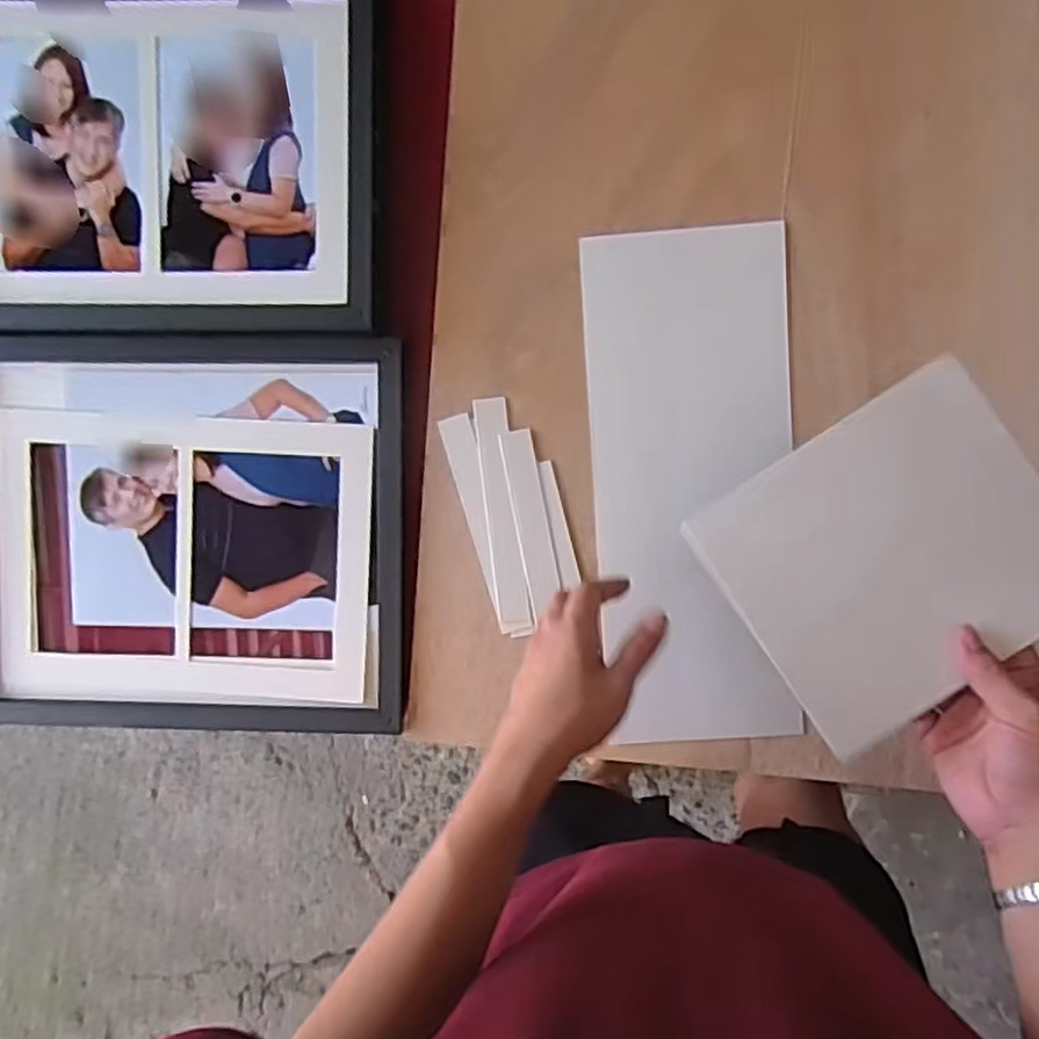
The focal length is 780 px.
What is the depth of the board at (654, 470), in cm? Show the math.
Edge pixels: (680, 229), (706, 739)
True span ≈ 39.5 cm
Span in pixels = sqrt((706 - 680)^2 + (739 - 229)^2) = 511 px
Depth = focal length * true span / span in pixels = 780 * 39.5 / 511 = 60.3 cm
